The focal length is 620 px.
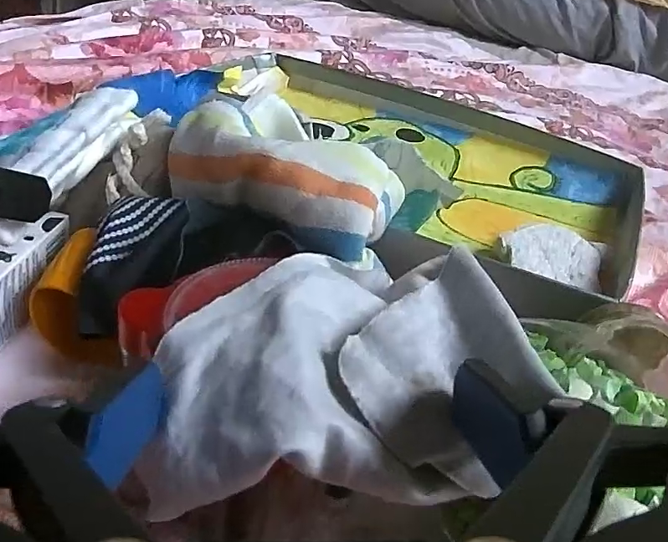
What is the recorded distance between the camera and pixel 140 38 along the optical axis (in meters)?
0.593

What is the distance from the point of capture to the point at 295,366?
5.58 inches

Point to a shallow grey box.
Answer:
[626, 221]

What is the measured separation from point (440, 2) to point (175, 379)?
1042 mm

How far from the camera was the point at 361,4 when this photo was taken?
106.8cm

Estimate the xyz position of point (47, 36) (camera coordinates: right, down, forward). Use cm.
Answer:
(-29.5, -24.3, 55.9)

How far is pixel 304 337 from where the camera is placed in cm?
14.8

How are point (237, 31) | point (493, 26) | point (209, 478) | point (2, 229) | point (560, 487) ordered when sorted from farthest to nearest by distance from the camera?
point (493, 26)
point (237, 31)
point (2, 229)
point (209, 478)
point (560, 487)

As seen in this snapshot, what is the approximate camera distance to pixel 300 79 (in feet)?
1.675

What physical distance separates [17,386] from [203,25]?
61.4 centimetres

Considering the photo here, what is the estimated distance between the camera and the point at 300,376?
0.140m

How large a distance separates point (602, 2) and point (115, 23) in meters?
0.802

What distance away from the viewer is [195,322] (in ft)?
0.508

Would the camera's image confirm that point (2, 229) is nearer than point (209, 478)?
No

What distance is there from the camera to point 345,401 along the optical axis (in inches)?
5.54

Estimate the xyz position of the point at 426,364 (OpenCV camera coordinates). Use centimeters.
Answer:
(2.2, 2.2, 14.6)

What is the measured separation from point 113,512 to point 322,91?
47.4cm
